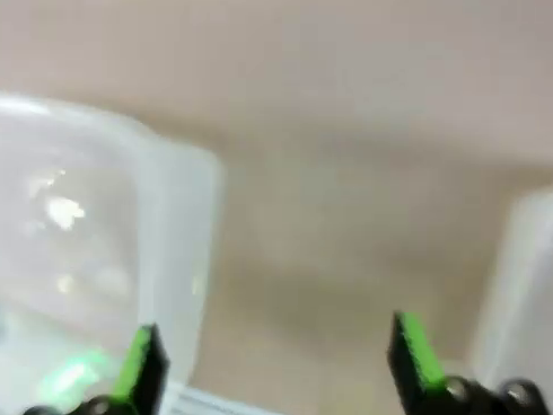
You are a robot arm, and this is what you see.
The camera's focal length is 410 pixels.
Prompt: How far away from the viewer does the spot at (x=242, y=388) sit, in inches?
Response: 10.9 inches.

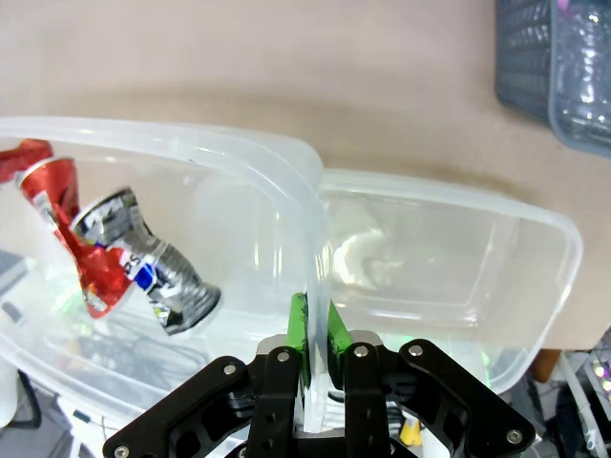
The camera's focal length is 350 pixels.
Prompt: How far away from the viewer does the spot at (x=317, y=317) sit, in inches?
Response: 5.3 inches.

